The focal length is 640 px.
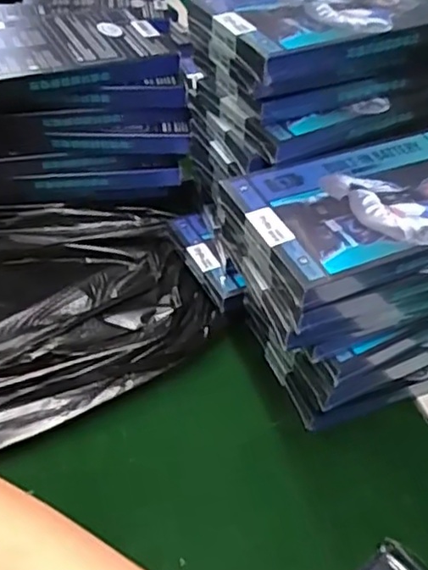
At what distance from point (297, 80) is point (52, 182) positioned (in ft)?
0.696

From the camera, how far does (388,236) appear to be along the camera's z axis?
0.331m

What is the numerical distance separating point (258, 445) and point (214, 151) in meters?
0.192

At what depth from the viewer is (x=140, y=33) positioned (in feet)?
1.561

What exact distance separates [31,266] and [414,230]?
0.954ft

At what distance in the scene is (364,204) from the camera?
0.350 m

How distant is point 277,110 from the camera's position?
0.381 meters

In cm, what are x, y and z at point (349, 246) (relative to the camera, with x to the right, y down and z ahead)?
(7.0, -2.0, 32.6)

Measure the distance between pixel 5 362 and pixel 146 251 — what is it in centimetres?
14.2

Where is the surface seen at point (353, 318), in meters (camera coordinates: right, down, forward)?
(0.074, 0.017, 0.336)

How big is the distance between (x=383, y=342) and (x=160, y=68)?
0.244 meters

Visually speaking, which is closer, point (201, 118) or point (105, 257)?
point (201, 118)

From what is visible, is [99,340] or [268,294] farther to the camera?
[99,340]

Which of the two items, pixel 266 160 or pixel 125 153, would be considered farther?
pixel 125 153

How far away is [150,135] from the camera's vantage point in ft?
1.530

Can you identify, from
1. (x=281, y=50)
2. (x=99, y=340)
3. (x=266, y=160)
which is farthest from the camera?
(x=99, y=340)

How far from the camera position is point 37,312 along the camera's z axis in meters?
0.458

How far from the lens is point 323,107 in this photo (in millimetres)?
394

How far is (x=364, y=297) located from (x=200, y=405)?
0.447 feet

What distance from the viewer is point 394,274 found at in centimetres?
32.8

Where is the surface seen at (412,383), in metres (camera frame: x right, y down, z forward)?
(0.127, 0.063, 0.411)

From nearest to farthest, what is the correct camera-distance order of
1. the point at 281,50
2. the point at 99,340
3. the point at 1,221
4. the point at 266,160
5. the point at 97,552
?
the point at 97,552, the point at 281,50, the point at 266,160, the point at 99,340, the point at 1,221

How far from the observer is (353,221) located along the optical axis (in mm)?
340
